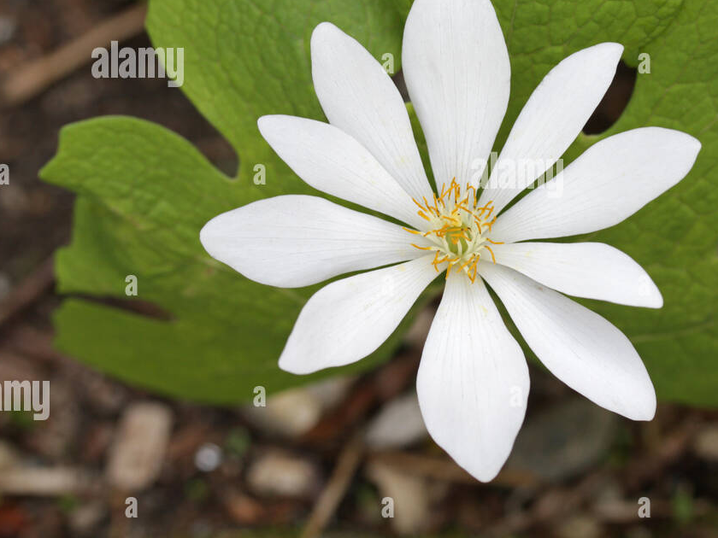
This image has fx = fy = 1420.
the white flower seen at [458, 220] observed depth	148 mm
distance from the flower center seen at [456, 229] to the green leaf seen at [703, 91]	33 mm
object width the white flower seen at [458, 220]	50 mm
